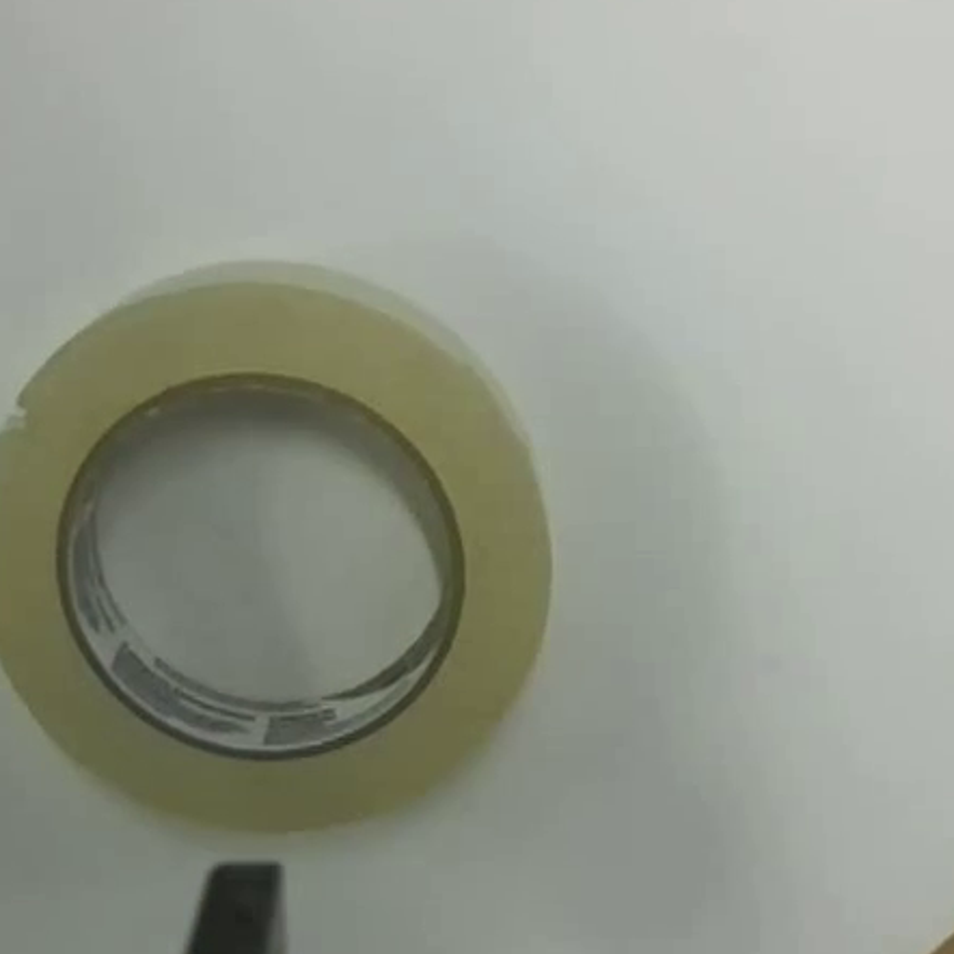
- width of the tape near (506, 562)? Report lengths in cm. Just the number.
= 11.6
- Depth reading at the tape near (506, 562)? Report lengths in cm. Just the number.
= 31.6
